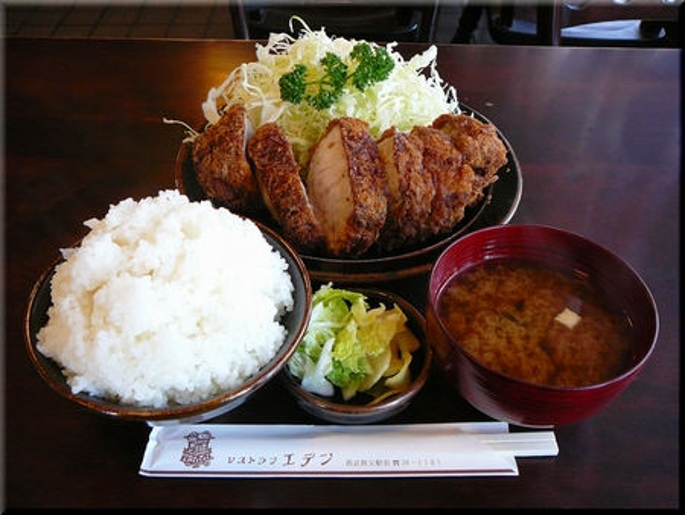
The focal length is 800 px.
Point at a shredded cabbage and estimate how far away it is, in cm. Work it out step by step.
Pixel: (306, 121)
Edge pixels: (212, 90), (455, 93)
Size in pixels = √((455 - 212)² + (93 - 90)²) = 243 px
Real size ≈ 17.7 cm
Depth = focal length · real size / size in pixels = 800 · 17.7 / 243 = 58.3 cm
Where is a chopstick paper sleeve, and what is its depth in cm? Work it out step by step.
Pixel: (329, 450)
Edge pixels: (146, 450), (554, 450)
Size in pixels = 554 - 146 = 408 px
Real size ≈ 20.4 cm
Depth = focal length · real size / size in pixels = 800 · 20.4 / 408 = 40.0 cm
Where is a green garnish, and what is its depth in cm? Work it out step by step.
Pixel: (337, 76)
Edge pixels: (280, 95), (391, 58)
Size in pixels = √((391 - 280)² + (95 - 58)²) = 117 px
Real size ≈ 8.0 cm
Depth = focal length · real size / size in pixels = 800 · 8.0 / 117 = 54.7 cm
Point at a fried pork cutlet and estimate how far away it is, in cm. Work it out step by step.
Pixel: (347, 186)
Edge pixels: (343, 118), (352, 256)
Size in pixels = √((352 - 343)² + (256 - 118)²) = 138 px
Real size ≈ 8.3 cm
Depth = focal length · real size / size in pixels = 800 · 8.3 / 138 = 48.1 cm
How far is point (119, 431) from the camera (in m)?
0.416
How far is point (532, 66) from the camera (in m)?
0.699
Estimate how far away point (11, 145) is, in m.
0.602
